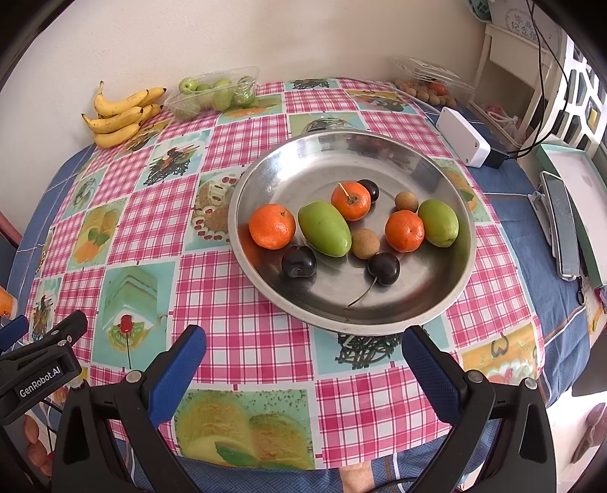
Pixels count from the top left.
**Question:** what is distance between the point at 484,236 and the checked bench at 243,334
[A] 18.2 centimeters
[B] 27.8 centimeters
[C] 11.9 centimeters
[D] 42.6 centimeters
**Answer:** B

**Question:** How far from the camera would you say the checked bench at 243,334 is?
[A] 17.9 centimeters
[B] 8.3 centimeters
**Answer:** A

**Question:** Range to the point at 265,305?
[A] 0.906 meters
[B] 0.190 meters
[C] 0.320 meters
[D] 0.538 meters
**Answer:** B

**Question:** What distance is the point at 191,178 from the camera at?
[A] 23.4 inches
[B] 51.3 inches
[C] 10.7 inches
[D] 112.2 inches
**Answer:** C

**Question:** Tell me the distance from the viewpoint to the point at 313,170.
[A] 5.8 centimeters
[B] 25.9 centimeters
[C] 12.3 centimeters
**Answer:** B

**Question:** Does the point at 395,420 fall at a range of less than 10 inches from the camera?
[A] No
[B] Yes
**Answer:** B

